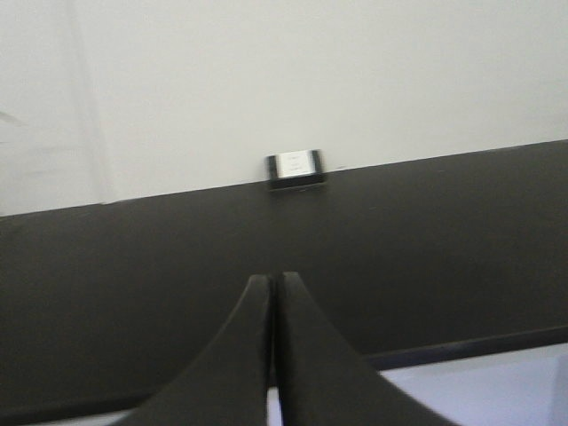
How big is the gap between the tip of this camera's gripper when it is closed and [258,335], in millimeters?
36

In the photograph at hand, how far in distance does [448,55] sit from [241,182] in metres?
0.617

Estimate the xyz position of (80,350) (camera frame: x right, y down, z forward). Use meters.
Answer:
(-0.241, 0.194, 0.546)

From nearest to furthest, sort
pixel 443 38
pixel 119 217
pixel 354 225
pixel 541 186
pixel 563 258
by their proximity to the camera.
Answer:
pixel 563 258
pixel 354 225
pixel 541 186
pixel 119 217
pixel 443 38

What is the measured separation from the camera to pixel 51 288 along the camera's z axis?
0.707 meters

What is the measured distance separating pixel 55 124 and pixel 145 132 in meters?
0.214

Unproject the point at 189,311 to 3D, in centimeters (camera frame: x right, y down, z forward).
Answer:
(-11.6, 16.1, 59.7)

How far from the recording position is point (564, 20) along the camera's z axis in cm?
109.5

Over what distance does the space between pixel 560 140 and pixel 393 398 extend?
138.2cm

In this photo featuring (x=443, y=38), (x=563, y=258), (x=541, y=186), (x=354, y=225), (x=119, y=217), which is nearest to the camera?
(x=563, y=258)

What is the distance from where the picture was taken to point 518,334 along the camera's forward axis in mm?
491

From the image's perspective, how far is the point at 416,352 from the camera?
1.584ft

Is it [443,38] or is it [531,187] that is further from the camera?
[443,38]

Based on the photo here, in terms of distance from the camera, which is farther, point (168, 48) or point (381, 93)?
point (381, 93)

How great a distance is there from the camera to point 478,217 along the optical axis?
0.788 metres

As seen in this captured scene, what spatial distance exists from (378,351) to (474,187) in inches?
22.84

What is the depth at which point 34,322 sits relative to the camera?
616mm

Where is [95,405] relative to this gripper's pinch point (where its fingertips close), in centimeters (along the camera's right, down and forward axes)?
(-19.2, 19.5, 34.9)

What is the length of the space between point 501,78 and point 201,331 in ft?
3.312

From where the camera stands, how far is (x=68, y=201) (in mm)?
1138

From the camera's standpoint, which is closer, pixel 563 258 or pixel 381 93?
pixel 563 258

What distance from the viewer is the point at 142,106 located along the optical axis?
42.60 inches

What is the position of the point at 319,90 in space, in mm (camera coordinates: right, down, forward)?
(115, -262, 1109)

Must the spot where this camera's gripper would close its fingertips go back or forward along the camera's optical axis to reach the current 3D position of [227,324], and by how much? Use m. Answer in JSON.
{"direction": "back", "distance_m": 0.031}

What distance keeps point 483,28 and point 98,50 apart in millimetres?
929

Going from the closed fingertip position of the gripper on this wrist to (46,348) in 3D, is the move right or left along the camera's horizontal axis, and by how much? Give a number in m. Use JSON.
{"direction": "left", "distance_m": 0.290}

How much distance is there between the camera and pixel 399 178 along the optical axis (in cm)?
105.0
